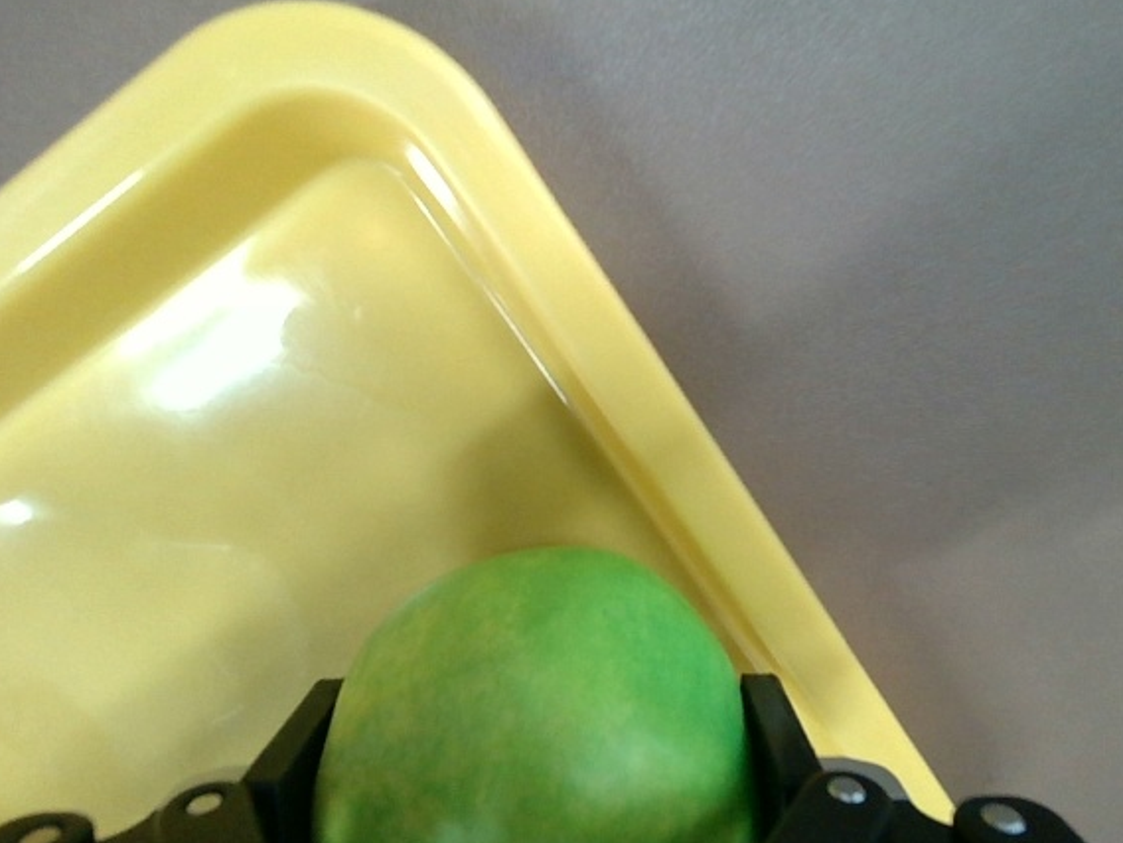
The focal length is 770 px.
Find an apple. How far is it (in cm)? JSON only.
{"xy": [535, 733], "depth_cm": 11.4}
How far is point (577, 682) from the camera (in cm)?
11.9
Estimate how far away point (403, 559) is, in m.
0.186
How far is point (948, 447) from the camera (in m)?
0.183
